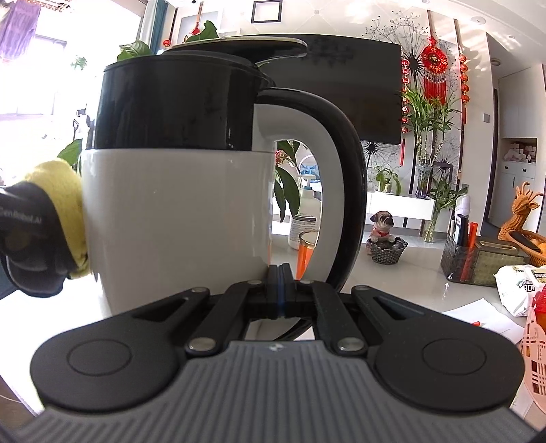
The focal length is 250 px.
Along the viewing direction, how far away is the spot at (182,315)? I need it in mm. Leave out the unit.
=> 69
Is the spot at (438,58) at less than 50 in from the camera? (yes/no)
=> no
